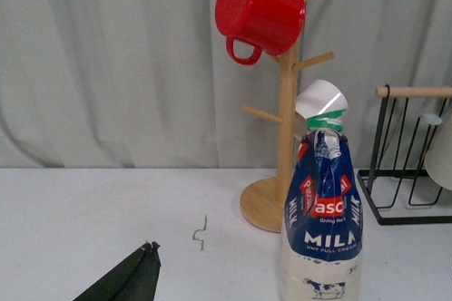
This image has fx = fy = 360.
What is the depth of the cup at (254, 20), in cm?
36.4
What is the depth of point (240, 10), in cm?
34.3
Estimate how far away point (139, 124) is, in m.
0.559
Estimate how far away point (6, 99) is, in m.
0.536
